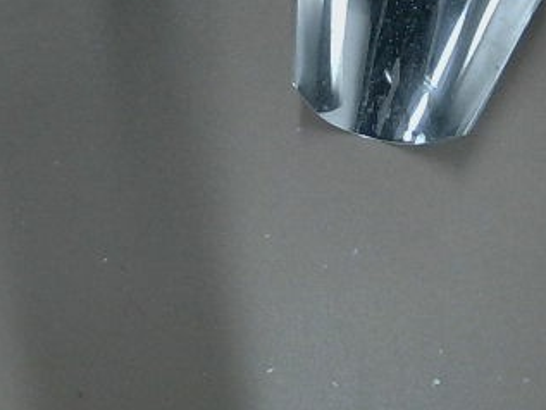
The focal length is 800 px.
Depth reading at pixel (214,95)?
Answer: 31.7 centimeters
does the camera sit more than 42 centimeters from pixel (514,233)
Answer: No
Find the distance between pixel (157,295) and the camera.
Answer: 33.0 centimeters
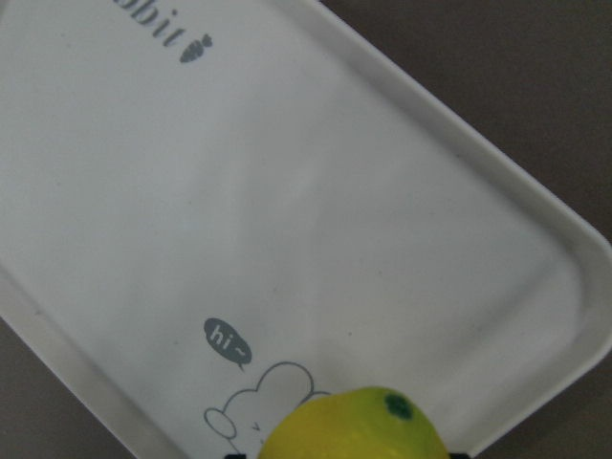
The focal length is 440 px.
Depth reading at pixel (63,272)?
Answer: 23.4 centimeters
does the camera sit more than 43 centimeters from pixel (106,35)
Answer: No
Find the distance between pixel (492,15) and the camera.
Answer: 15.4 centimeters
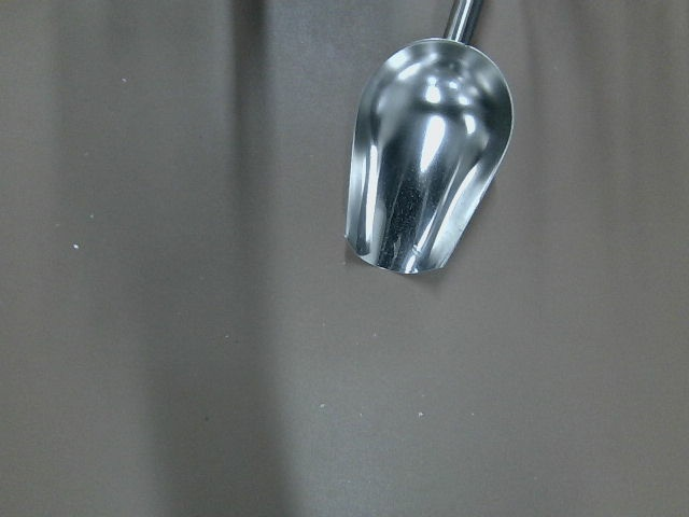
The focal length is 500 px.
Depth reading at pixel (297,94)?
Answer: 34.4 centimeters
does the camera sit more than 49 centimeters from pixel (543,55)
Answer: No
Find the distance between pixel (289,111) and the camera.
Answer: 34.3 centimeters
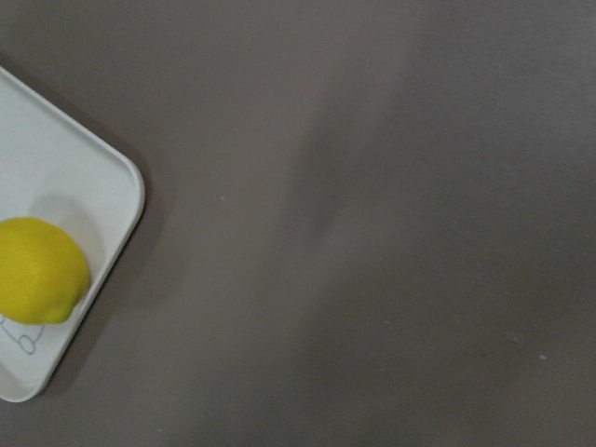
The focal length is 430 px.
Depth reading at pixel (337,115)?
Answer: 28.4 centimeters
does the camera sit more than 47 centimeters from pixel (243,300)
Answer: No
Find the distance between pixel (438,49) and the camera.
Answer: 26.6 centimeters
